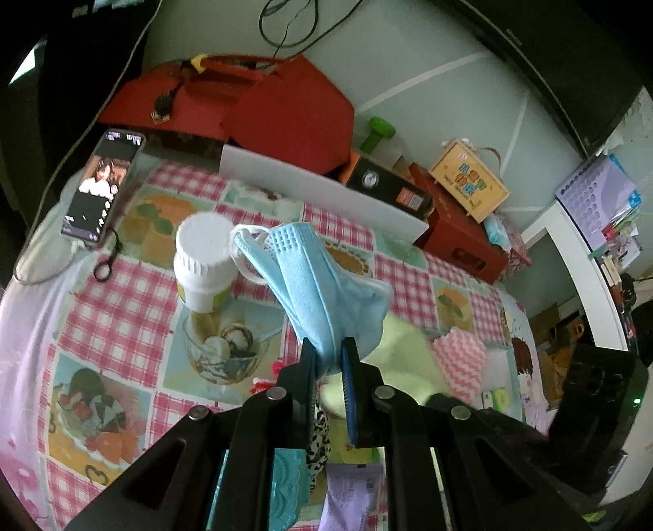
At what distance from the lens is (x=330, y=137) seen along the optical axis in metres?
0.362

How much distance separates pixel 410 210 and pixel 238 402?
1.397ft

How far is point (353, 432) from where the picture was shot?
64mm

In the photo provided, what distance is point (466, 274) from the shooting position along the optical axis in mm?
502

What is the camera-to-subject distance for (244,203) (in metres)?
0.327

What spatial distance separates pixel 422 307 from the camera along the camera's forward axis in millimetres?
381

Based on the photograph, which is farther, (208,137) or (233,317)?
(208,137)

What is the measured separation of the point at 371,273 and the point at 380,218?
0.439 feet

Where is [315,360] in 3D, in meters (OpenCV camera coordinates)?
(-0.004, 0.034, 0.103)

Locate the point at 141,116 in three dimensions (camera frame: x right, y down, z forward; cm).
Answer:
(-33.1, -29.6, 28.5)

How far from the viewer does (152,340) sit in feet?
0.652

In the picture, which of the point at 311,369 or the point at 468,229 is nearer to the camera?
the point at 311,369

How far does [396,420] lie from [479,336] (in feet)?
1.519

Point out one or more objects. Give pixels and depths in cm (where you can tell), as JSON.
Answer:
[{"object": "light blue face mask", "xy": [323, 286], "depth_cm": 10.8}, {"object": "white bottle", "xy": [204, 262], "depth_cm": 16.3}, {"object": "white board", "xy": [323, 196], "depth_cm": 41.1}, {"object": "phone", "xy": [102, 184]}]

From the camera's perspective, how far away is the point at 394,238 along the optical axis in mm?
434

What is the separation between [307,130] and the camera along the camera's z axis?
0.329 meters

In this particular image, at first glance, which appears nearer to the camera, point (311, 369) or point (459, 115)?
point (311, 369)

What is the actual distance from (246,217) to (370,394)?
0.973 ft
